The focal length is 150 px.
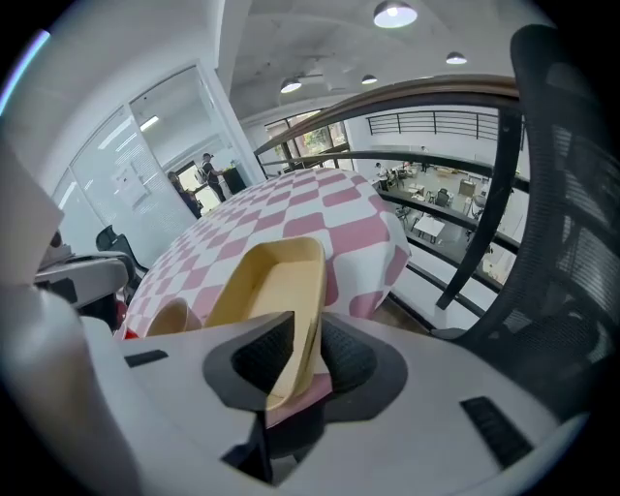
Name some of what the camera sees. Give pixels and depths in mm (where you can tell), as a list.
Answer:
- tray (263, 281): 175 mm
- small tan dish (168, 320)

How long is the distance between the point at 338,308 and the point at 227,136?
2150 millimetres

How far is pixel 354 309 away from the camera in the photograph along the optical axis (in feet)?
0.455

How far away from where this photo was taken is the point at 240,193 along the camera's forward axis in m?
0.802

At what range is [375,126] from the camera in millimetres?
5185

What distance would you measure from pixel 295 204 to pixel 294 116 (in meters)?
6.148

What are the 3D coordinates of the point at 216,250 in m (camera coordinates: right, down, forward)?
(-0.234, 0.018, 0.352)

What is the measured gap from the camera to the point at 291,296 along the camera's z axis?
0.151m

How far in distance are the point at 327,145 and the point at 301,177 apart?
21.323 feet

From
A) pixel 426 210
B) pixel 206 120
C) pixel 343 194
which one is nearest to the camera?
pixel 343 194

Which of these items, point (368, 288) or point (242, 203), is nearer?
point (368, 288)

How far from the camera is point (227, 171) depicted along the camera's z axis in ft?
8.494

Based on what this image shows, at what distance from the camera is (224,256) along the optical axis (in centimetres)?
31.2

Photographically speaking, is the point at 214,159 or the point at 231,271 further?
the point at 214,159

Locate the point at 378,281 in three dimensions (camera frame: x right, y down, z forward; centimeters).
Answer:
(8.1, 4.3, 15.2)

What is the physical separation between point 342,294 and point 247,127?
17.950ft

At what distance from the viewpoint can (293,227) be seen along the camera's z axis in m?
0.297

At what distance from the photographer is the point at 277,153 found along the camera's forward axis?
15.940 ft
